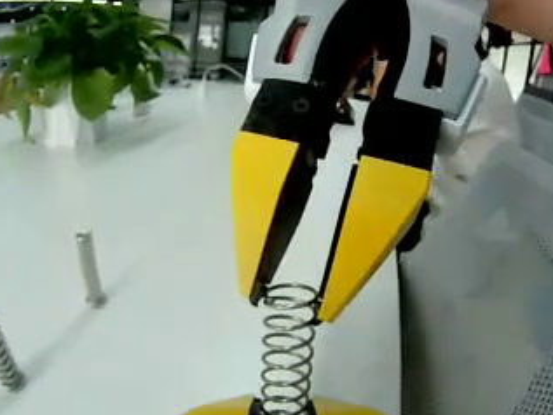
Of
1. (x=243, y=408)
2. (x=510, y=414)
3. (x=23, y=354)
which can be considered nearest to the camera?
(x=243, y=408)

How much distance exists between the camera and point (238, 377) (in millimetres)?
205

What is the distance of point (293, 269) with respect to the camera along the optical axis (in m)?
0.32

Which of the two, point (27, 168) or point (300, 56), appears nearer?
point (300, 56)

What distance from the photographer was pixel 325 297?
97mm

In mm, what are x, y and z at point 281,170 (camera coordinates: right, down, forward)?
(2, -11, 109)

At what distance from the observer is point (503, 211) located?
23.7 centimetres

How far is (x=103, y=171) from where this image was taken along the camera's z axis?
0.50 meters

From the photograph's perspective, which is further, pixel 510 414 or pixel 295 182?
pixel 510 414

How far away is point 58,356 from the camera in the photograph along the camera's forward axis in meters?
0.20

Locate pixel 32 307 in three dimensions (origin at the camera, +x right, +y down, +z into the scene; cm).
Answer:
(-18.7, 7.2, 23.0)

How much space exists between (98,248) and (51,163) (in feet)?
1.04

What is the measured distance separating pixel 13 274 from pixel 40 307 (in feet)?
0.21

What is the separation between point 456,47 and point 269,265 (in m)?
0.10

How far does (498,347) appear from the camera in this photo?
7.51 inches

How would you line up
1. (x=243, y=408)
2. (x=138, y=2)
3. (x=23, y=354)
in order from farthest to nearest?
(x=138, y=2) > (x=23, y=354) > (x=243, y=408)

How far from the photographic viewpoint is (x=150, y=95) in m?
0.65

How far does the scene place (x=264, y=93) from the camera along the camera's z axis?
11.9 centimetres

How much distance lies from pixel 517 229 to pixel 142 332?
0.890 feet

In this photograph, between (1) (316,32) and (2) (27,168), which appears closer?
(1) (316,32)

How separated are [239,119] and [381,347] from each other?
30.22 inches

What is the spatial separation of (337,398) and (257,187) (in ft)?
0.50

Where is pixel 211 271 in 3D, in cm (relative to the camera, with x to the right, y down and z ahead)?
(-5.5, 5.3, 30.6)
